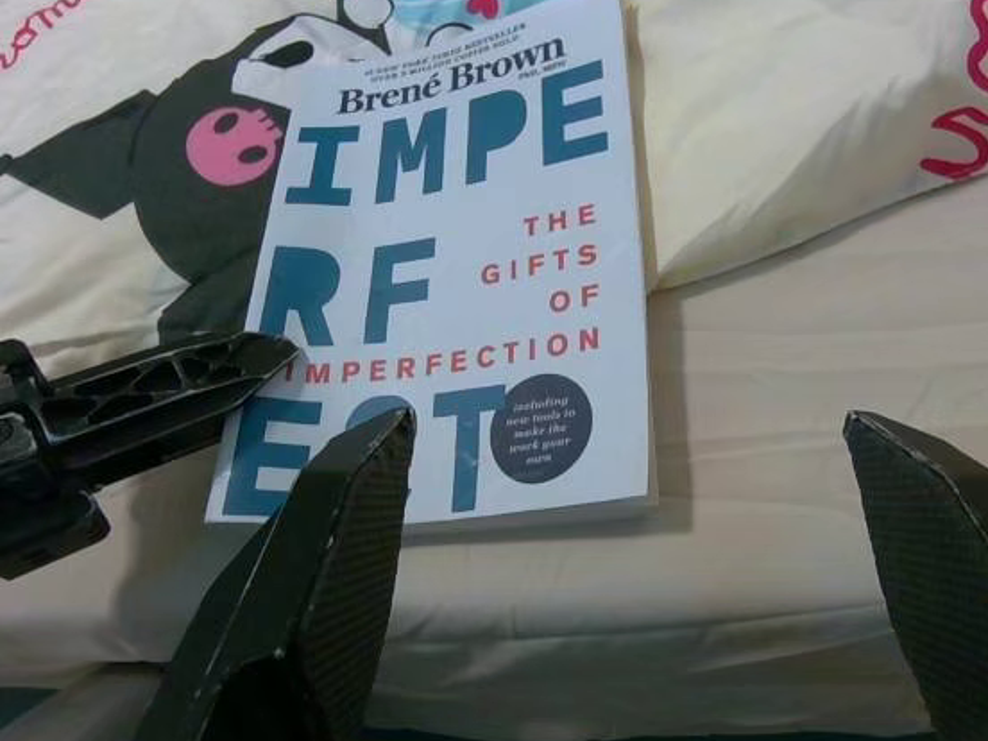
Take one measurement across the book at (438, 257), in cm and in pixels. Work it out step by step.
Real span ~ 13.9 cm
Opposite edges: (257, 267), (640, 246)
Span in the image = sqrt((640 - 257)**2 + (267 - 246)**2) = 384 px
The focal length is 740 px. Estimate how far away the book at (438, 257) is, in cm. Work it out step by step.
Distance from the camera = focal length * real span / span in the image = 740 * 13.9 / 384 = 26.8 cm
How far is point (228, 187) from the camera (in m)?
0.300
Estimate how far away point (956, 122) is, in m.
0.226
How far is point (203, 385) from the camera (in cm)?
22.7
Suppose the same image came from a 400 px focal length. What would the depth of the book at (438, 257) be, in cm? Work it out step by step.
Distance from the camera = focal length * real span / span in the image = 400 * 13.9 / 384 = 14.5 cm
